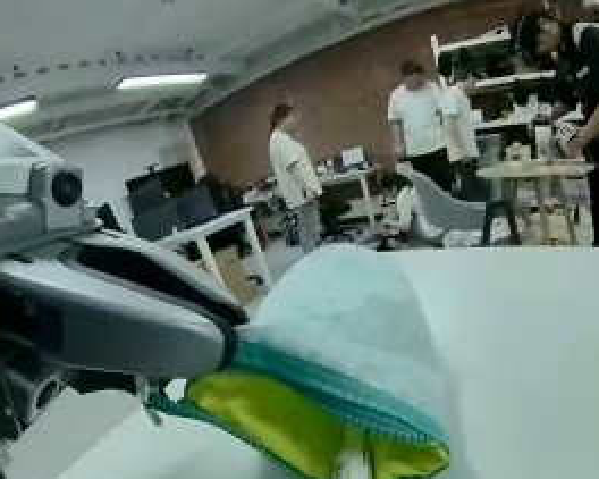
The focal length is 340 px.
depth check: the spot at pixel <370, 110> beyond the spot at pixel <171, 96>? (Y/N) N.
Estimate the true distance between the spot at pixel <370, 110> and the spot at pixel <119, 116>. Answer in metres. About 3.69 metres.
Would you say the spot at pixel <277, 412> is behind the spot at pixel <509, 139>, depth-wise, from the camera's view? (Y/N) N.
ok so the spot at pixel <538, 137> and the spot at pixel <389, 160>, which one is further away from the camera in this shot The spot at pixel <389, 160>.
